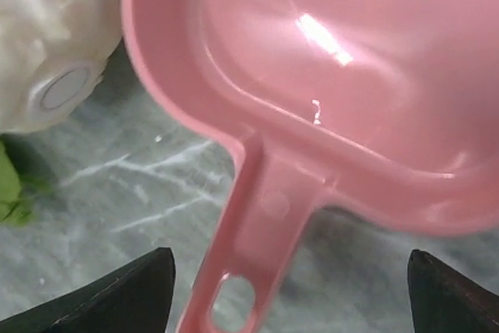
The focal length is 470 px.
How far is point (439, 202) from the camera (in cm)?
14.2
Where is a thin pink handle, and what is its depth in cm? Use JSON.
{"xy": [269, 209], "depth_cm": 14.9}
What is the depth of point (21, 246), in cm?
25.2
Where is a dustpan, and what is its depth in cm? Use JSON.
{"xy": [411, 73], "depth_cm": 14.8}
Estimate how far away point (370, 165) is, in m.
0.16
